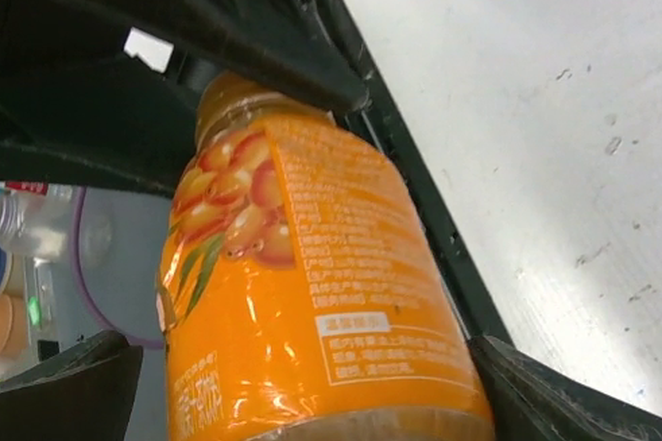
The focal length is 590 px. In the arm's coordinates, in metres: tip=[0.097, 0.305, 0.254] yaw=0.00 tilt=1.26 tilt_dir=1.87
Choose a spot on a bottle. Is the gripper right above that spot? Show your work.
Bottle: at (333, 425)
Spot straight below the gripper: (295, 341)
Error right in the picture ≈ 0.041 m
Error up in the picture ≈ -0.021 m
Picture right, in the arm's axes = (cos(yaw), sin(yaw)) = (cos(0.00), sin(0.00)) = (1.000, 0.000)
Picture up, in the arm's axes = (-sin(yaw), cos(yaw)) = (0.000, 1.000)
Move = error right × picture right + error up × picture up = 0.041 × (1.000, 0.000) + (-0.021) × (0.000, 1.000) = (0.041, -0.021) m
Target = tip + move = (0.097, 0.305) + (0.041, -0.021) = (0.138, 0.284) m
Length of the move = √(0.041² + (-0.021)²) = 0.046 m
Lined up (within 0.02 m)? 0.046 ≥ 0.02, so no
